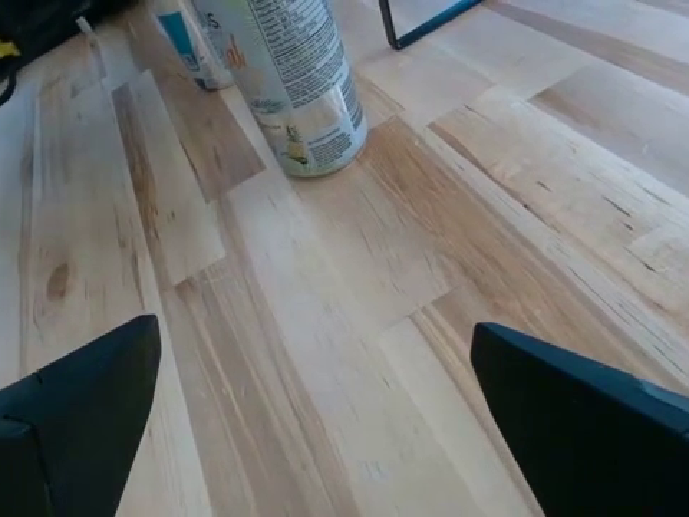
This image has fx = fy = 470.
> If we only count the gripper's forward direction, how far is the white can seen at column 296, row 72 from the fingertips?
13.6 cm.
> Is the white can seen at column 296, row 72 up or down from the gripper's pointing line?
Up.
